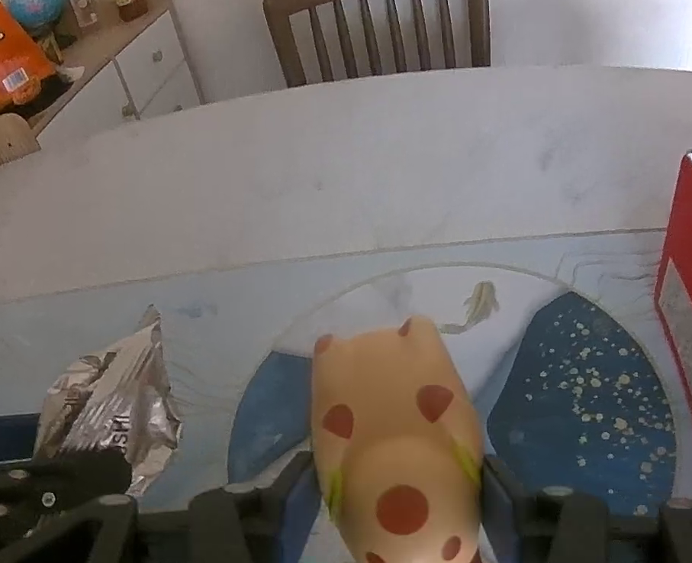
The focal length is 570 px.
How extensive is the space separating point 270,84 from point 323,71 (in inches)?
7.39

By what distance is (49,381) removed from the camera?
38.5 cm

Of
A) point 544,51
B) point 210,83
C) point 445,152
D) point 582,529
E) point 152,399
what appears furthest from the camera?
point 210,83

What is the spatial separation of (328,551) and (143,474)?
0.370ft

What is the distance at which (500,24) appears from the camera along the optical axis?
1.153 meters

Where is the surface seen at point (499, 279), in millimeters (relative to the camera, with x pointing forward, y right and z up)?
(363, 100, 2)

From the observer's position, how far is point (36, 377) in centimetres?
39.1

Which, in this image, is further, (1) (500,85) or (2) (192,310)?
(1) (500,85)

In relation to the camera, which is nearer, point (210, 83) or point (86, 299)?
point (86, 299)

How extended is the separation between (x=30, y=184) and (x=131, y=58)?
47.6 cm

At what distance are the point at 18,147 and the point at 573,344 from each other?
31.14 inches

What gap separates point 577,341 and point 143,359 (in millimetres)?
240

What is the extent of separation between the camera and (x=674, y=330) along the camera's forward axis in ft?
0.941

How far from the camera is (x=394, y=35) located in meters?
1.156

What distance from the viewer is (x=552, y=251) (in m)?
0.371

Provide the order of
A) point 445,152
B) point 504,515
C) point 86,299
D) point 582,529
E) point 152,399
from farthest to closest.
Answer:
point 445,152 → point 86,299 → point 152,399 → point 504,515 → point 582,529

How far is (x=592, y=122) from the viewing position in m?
0.483

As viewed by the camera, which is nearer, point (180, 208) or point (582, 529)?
point (582, 529)

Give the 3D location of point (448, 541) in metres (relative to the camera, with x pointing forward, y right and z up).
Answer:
(0.113, 0.022, -0.056)

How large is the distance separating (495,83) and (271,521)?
1.836ft

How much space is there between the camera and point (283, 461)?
299 mm

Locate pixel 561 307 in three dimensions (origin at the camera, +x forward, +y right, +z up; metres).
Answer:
(0.335, 0.133, -0.015)

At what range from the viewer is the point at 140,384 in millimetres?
194
